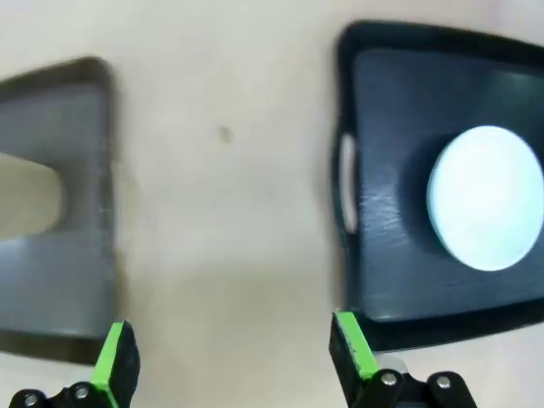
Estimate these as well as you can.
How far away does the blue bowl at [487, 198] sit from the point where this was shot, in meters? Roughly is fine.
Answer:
It's 0.25 meters away.
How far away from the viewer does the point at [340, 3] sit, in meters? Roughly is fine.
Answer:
Its depth is about 0.31 meters.
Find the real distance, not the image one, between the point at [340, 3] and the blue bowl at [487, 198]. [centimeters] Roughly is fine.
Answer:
Best guess: 22 centimeters.
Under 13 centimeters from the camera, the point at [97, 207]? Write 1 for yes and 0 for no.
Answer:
0
